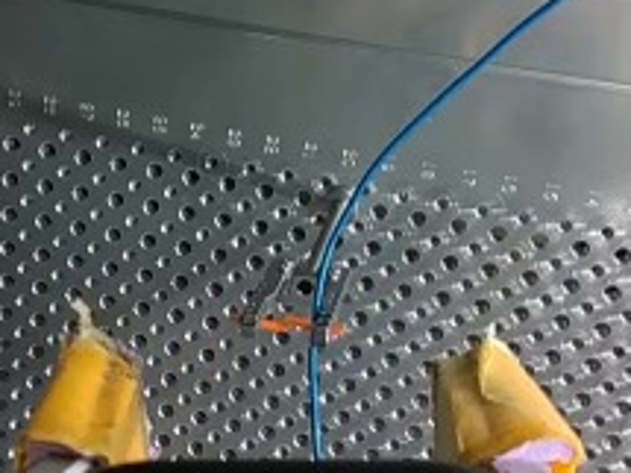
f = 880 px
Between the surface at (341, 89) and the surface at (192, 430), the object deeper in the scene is the surface at (192, 430).
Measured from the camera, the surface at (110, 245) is 47.7 cm away.
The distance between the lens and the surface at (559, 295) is 45.1 cm.
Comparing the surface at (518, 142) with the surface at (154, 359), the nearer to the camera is the surface at (518, 142).
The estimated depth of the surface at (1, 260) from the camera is 48.9 cm.
